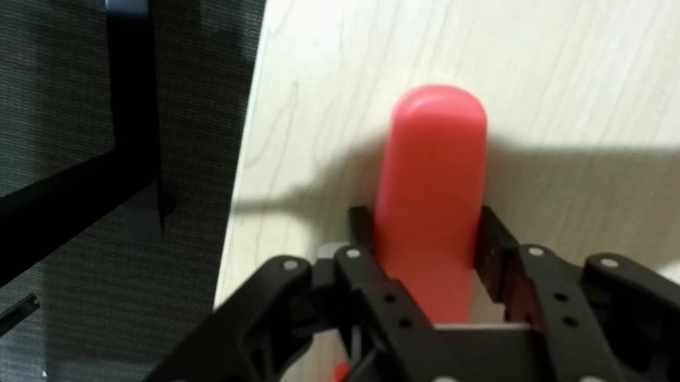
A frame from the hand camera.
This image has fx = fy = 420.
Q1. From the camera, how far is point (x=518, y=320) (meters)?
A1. 0.120

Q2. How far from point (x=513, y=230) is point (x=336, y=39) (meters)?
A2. 0.104

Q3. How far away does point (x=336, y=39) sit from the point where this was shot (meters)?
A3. 0.152

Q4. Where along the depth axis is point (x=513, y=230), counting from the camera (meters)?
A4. 0.172

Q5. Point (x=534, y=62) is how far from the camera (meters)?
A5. 0.153

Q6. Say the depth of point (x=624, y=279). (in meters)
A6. 0.111

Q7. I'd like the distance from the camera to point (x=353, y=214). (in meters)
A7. 0.156

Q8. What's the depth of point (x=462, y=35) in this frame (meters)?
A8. 0.151

